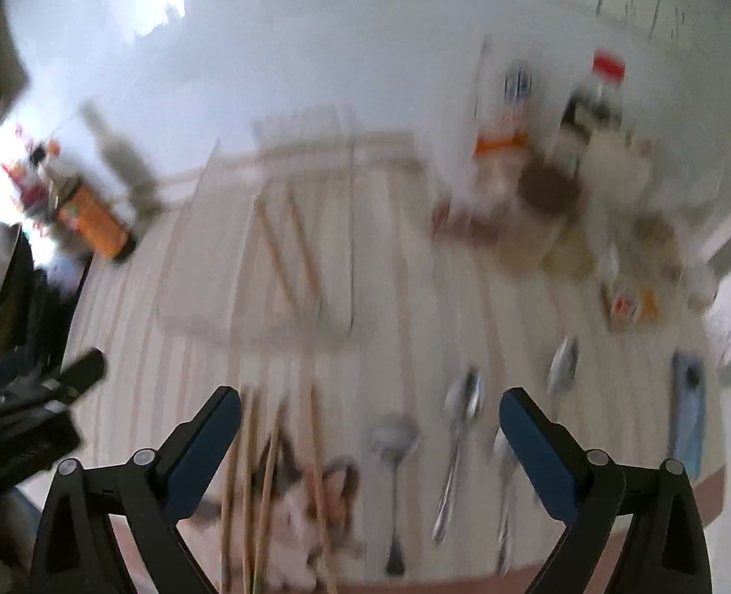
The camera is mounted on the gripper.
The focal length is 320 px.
The camera is separated from the spot at (428, 44) by 24.6 centimetres.
The camera is separated from the spot at (469, 273) by 31.4 centimetres.
The camera is separated from the spot at (344, 65) by 27.3 centimetres.
The camera is separated from the spot at (348, 493) by 24.0 centimetres.
